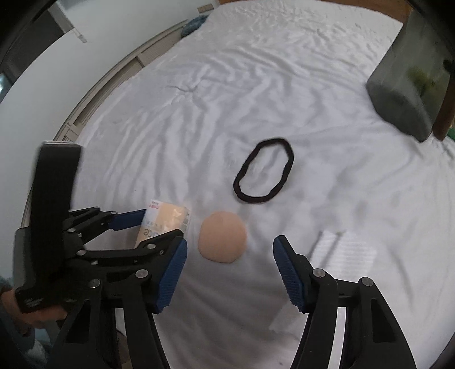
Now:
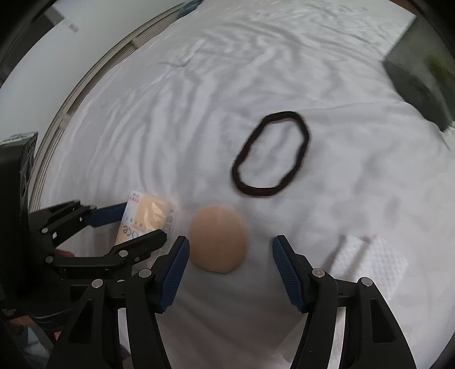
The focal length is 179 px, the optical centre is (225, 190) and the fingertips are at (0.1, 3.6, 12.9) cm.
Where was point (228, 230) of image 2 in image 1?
[231, 228]
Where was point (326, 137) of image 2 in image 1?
[306, 157]
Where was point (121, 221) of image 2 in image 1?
[141, 225]
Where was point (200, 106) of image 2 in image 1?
[207, 131]
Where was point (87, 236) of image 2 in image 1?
[106, 238]
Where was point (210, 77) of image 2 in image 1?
[215, 105]
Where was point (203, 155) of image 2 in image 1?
[211, 171]
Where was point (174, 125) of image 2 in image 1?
[185, 146]
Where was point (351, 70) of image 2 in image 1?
[333, 96]
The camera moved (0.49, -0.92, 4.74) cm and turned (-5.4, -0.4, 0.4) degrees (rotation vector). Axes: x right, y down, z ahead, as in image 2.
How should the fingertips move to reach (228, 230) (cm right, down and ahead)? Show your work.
Same point in image 1: (231, 228)
Lens distortion: small
Without the rotation = (231, 228) rotated by (5.4, 0.4, -0.4) degrees = (232, 211)
Shift in y = 211 - 230 = -19 px
Pixels from centre = 211 - 190 = 21 px
Depth = (focal length × move down - pixels from centre × move ahead) / shift = (179 × (-0.92) - 21 × 4.74) / (-19) = (-164.68 - 99.54) / (-19) = -264.22 / (-19) = 13.9 cm
Right of the camera = (x - centre x) × depth / focal length = (228 - 225) × 13.9 / 179 = 0.2 cm
Down from the camera = (y - centre y) × depth / focal length = (230 - 190) × 13.9 / 179 = 3.1 cm
From the fingertips = (right, down, depth) - fingertips = (0.2, 3.1, 13.9) - (0.1, 3.6, 12.9) = (0.1, -0.5, 1.0) cm
Would the fingertips close on that exact spot? maybe
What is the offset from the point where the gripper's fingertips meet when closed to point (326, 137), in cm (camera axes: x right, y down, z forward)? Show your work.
Same point in image 1: (306, 157)
Lens distortion: too large to triangulate
Depth ≈ 13.8 cm
Right of the camera ≈ 9.1 cm
Down from the camera ≈ -4.9 cm
From the fingertips = (right, down, depth) - fingertips = (9.1, -4.9, 13.8) - (0.1, 3.6, 12.9) = (9.0, -8.5, 0.9) cm
Would the fingertips close on that exact spot? no
